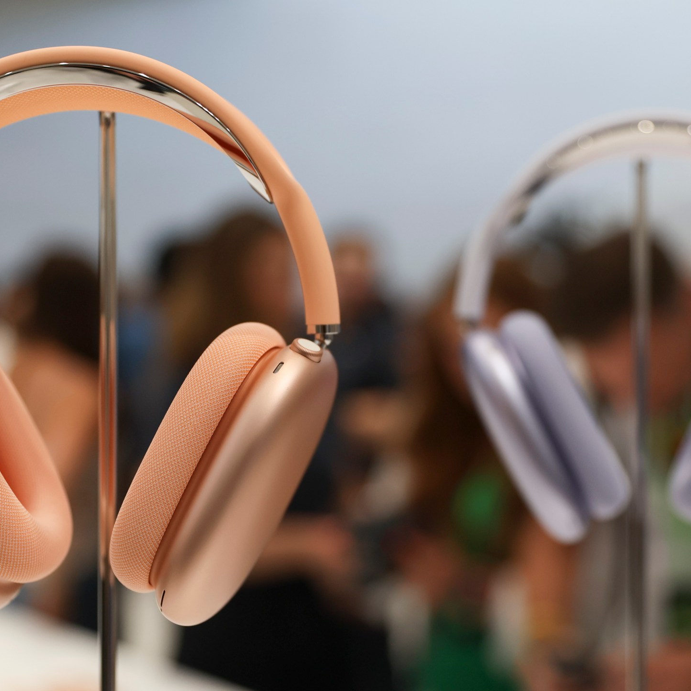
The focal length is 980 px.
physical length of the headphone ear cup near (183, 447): 9.3 centimeters
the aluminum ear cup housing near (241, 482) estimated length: 9.9 centimeters
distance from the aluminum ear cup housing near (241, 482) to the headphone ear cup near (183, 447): 2.3 centimeters
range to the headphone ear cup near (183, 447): 31.6 centimeters
